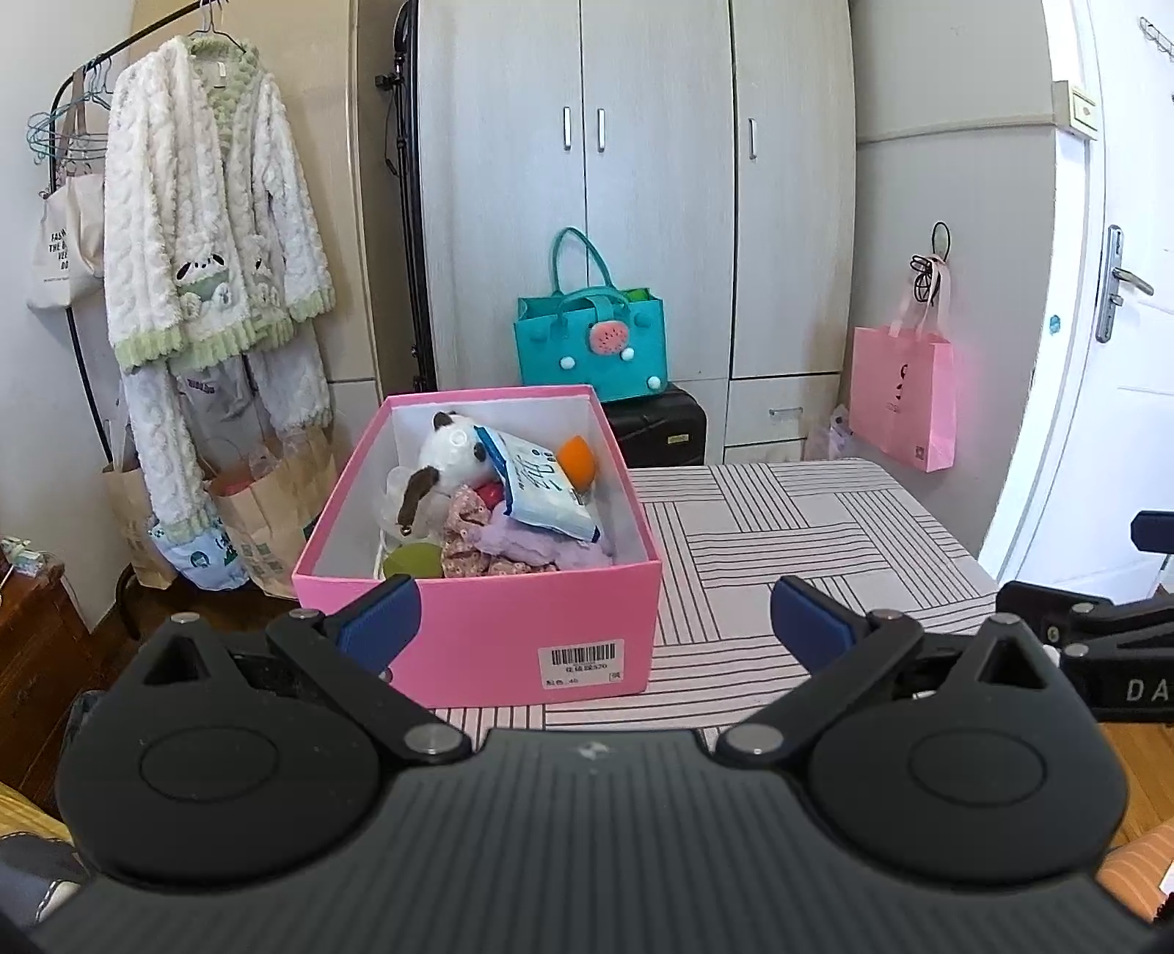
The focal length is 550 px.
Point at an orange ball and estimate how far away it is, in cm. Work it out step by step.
Position in the image: (577, 459)
Endpoints: (566, 442), (591, 483)
Span in the image = √((591 - 566)² + (483 - 442)²) = 48 px
Physical span ≈ 4.4 cm
Depth = focal length × physical span / span in the image = 550 × 4.4 / 48 = 50.4 cm
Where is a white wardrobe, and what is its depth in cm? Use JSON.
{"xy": [690, 133], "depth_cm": 105.1}
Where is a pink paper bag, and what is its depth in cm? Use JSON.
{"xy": [902, 369], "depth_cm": 101.3}
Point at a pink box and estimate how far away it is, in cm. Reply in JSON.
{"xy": [486, 641], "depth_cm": 28.4}
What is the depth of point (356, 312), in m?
1.203
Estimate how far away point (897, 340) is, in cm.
102.6
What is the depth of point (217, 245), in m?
0.749
